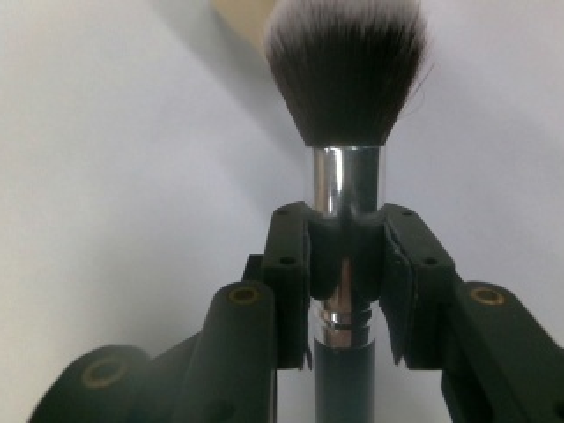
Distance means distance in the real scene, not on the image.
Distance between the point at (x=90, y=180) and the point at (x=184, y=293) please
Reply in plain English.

Between the point at (x=90, y=180) and the point at (x=184, y=293), the distance is 7.1 centimeters.

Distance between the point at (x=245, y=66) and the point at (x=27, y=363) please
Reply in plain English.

The real-world distance between the point at (x=245, y=66) and the point at (x=27, y=363) is approximately 16.8 centimeters.

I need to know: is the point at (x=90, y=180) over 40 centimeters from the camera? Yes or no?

No

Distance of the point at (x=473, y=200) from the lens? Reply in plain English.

In this image, the depth of the point at (x=473, y=200) is roughly 16.8 centimeters.

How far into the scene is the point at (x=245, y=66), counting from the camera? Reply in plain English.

The z-distance from the camera to the point at (x=245, y=66) is 19.2 centimeters.

